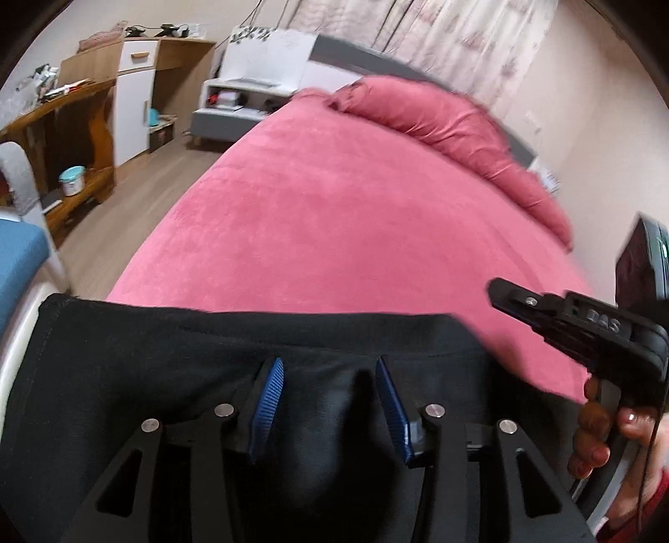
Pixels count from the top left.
From where the picture was taken, the pink pillow roll at pixel (452, 121) is about 85.8 cm away.
As the crow flies, the white nightstand at pixel (234, 96) to the pink bed at pixel (335, 217) is 154.7 cm.
The spot at (446, 361) appears at a camera distance of 13.6 cm.
Between the pink bed at pixel (335, 217) and the white nightstand at pixel (234, 96), the nearer to the camera turns out to be the pink bed.
The distance from the camera to the spot at (344, 183) is 32.2 cm.
Measured from the camera, the spot at (427, 157) is 69.1 cm away.
